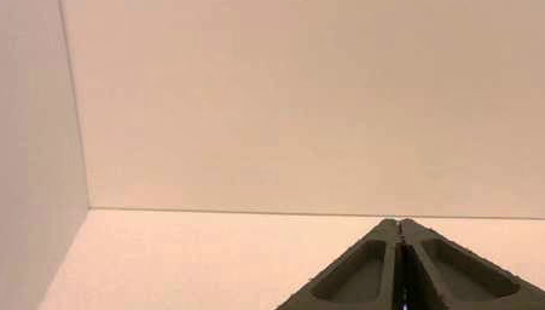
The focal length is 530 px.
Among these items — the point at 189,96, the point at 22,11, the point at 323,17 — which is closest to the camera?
the point at 22,11

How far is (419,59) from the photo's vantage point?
0.63 meters

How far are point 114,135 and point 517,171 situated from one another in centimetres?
55.3

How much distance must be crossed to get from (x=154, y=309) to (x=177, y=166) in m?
0.19

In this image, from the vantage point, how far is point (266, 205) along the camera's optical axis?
0.76m

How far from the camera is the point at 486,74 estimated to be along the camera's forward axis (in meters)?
0.63

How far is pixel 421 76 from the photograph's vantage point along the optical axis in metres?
0.64

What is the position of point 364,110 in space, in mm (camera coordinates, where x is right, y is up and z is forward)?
(121, 57, 672)

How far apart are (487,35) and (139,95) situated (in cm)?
43.3

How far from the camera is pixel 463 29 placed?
60.5 cm

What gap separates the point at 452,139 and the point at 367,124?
4.77 inches

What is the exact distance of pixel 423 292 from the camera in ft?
0.35

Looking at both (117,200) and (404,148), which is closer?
(404,148)

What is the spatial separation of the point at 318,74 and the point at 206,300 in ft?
0.99

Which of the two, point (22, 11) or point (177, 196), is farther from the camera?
point (177, 196)

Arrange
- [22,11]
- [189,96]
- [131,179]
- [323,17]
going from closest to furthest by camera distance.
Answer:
[22,11]
[323,17]
[189,96]
[131,179]

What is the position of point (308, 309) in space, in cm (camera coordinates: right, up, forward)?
(0.6, -2.6, 8.7)

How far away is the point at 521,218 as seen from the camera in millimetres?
759

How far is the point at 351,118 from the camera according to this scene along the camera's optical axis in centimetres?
67.9

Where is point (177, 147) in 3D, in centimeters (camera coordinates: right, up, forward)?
(-12.0, 1.0, 71.8)

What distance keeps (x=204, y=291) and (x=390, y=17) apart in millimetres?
396

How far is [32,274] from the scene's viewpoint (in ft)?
2.02

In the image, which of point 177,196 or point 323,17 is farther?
point 177,196
